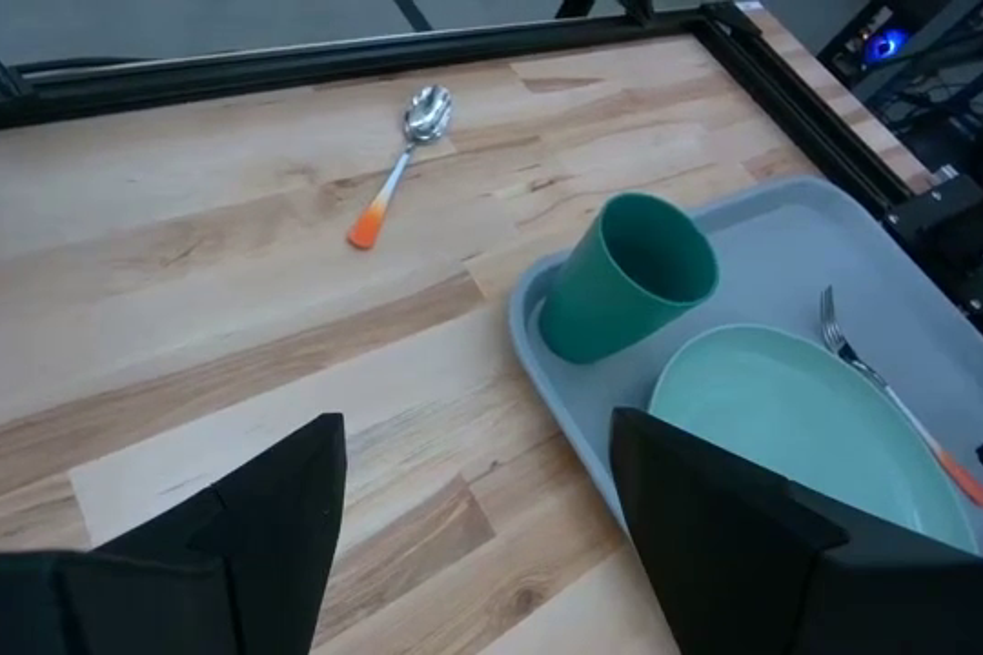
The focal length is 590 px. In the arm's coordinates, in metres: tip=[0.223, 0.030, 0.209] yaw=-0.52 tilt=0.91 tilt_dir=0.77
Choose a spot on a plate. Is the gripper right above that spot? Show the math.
Plate: pixel (758, 392)
Going straight down, the gripper lands at: (296, 582)
Offset right in the image: about 0.323 m
Offset up in the image: about 0.140 m
Image right, in the arm's axes = (cos(yaw), sin(yaw)) = (cos(-0.52), sin(-0.52)) = (0.868, -0.497)
Image up, in the arm's axes = (-sin(yaw), cos(yaw)) = (0.497, 0.868)
Move = offset right * image right + offset up * image up = 0.323 * (0.868, -0.497) + 0.140 * (0.497, 0.868) = (0.350, -0.039) m
Target = tip + move = (0.223, 0.030) + (0.350, -0.039) = (0.573, -0.009) m
Length of the move = sqrt(0.350^2 + (-0.039)^2) = 0.352 m
Lined up (within 0.02 m)? 0.352 >= 0.02, so no
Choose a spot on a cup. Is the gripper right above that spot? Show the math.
Cup: pixel (612, 297)
Going straight down, the gripper lands at: (296, 582)
Offset right in the image: about 0.149 m
Offset up in the image: about 0.145 m
Image right, in the arm's axes = (cos(yaw), sin(yaw)) = (cos(-0.52), sin(-0.52)) = (0.868, -0.497)
Image up, in the arm's axes = (-sin(yaw), cos(yaw)) = (0.497, 0.868)
Move = offset right * image right + offset up * image up = 0.149 * (0.868, -0.497) + 0.145 * (0.497, 0.868) = (0.201, 0.052) m
Target = tip + move = (0.223, 0.030) + (0.201, 0.052) = (0.424, 0.082) m
Length of the move = sqrt(0.201^2 + 0.052^2) = 0.208 m
Lined up (within 0.02 m)? 0.208 >= 0.02, so no
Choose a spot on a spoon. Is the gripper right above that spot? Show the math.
Spoon: pixel (426, 115)
Going straight down, the gripper lands at: (296, 582)
Offset right in the image: about 0.065 m
Offset up in the image: about 0.344 m
Image right, in the arm's axes = (cos(yaw), sin(yaw)) = (cos(-0.52), sin(-0.52)) = (0.868, -0.497)
Image up, in the arm's axes = (-sin(yaw), cos(yaw)) = (0.497, 0.868)
Move = offset right * image right + offset up * image up = 0.065 * (0.868, -0.497) + 0.344 * (0.497, 0.868) = (0.227, 0.266) m
Target = tip + move = (0.223, 0.030) + (0.227, 0.266) = (0.450, 0.296) m
Length of the move = sqrt(0.227^2 + 0.266^2) = 0.350 m
Lined up (within 0.02 m)? 0.350 >= 0.02, so no
